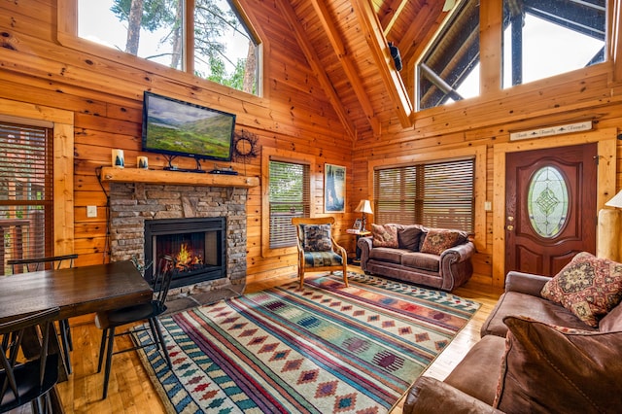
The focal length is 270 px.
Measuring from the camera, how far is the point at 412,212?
16.6 feet

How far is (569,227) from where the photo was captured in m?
3.48

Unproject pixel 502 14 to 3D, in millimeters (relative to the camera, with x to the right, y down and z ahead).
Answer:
(2764, -2778, 3959)

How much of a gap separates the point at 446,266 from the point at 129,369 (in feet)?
11.8

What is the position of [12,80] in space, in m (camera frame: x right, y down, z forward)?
(-2.80, -1.19, 2.57)

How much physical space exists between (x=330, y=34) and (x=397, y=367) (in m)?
4.58

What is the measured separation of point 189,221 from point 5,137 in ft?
6.00

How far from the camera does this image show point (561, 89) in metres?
3.54

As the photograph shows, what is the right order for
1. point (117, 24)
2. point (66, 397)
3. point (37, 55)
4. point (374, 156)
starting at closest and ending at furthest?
point (66, 397)
point (37, 55)
point (117, 24)
point (374, 156)

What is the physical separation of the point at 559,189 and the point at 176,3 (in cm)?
556

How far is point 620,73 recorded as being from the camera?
315cm

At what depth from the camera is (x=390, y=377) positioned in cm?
197

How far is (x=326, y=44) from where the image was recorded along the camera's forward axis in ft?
15.8

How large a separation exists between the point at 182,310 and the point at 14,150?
225 cm

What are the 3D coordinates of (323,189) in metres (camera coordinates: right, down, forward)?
(0.24, -0.35, 5.39)

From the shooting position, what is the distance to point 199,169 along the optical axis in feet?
12.1

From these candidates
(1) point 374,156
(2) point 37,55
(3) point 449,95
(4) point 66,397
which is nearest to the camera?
(4) point 66,397

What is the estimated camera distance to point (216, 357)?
2.22m

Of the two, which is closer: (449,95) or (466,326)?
(466,326)

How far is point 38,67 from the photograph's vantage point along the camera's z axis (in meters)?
2.68

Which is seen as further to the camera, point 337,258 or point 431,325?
point 337,258

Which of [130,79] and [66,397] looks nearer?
[66,397]

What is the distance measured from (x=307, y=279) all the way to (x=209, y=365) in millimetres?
2391
